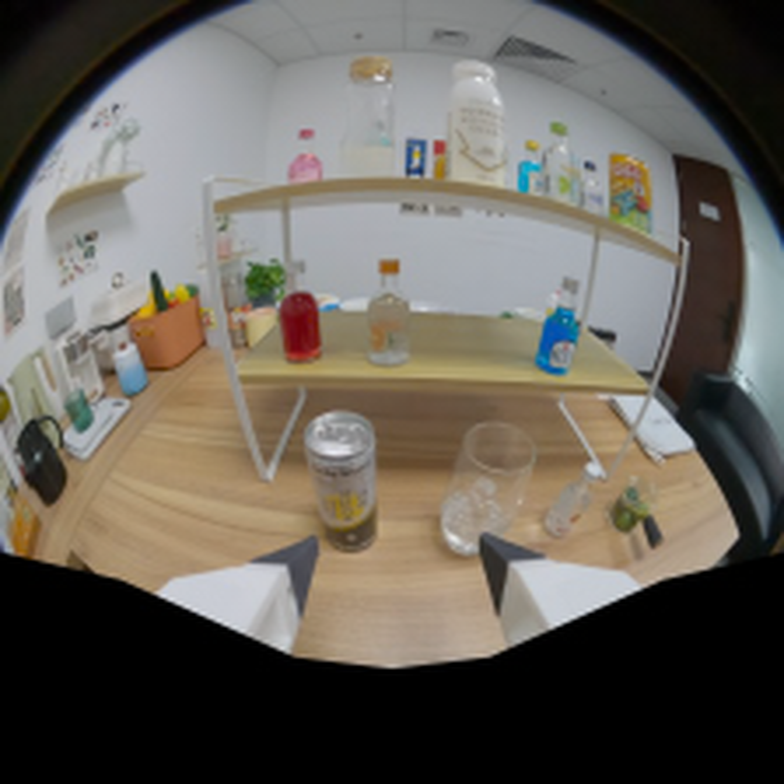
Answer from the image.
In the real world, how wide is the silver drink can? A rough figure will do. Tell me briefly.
Something like 5 centimeters.
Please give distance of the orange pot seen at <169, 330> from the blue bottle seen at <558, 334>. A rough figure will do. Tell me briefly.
About 76 centimeters, straight-line.
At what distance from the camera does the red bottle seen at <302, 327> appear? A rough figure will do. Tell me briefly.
Its depth is about 27 centimeters.
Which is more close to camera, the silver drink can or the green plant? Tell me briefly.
The silver drink can, I think.
